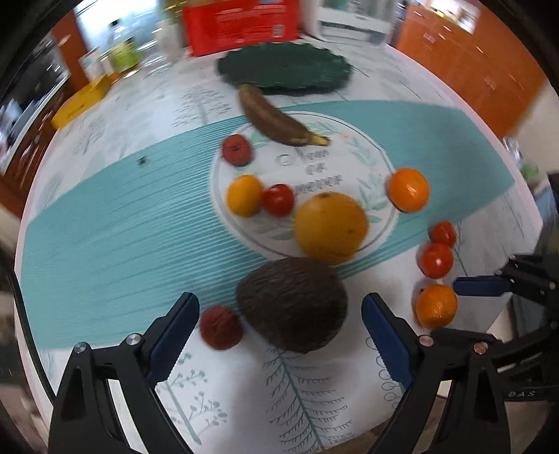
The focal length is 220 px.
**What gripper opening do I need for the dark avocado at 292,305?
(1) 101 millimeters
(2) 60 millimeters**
2

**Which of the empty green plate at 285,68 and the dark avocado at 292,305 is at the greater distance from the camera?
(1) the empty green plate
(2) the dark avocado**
1

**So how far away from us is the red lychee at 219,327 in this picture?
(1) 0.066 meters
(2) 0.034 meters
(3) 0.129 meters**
3

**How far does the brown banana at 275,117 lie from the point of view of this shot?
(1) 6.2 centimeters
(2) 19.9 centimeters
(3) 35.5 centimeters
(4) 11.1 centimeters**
2

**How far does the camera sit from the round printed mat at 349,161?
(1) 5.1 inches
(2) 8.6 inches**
2

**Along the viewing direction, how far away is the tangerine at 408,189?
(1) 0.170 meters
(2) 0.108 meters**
1

